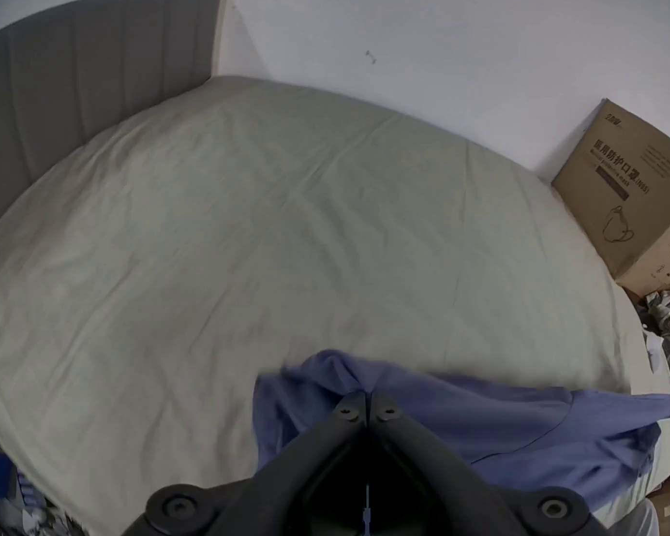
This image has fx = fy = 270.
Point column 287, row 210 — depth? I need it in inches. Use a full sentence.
Measured from the camera, point column 287, row 210 is 15.0 inches away.
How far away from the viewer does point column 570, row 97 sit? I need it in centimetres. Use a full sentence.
Along the camera's viewing axis, point column 570, row 97 is 65.8 centimetres out.
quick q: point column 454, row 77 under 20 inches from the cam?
No.
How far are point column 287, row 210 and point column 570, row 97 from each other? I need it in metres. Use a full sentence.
The Euclidean distance from point column 287, row 210 to point column 570, row 97 measures 1.172 metres.
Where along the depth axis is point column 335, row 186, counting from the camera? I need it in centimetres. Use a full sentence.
Relative to the camera, point column 335, row 186 sits at a depth of 44.7 centimetres.
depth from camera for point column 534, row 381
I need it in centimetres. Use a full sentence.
The estimated depth of point column 534, row 381 from the camera is 27.3 centimetres.
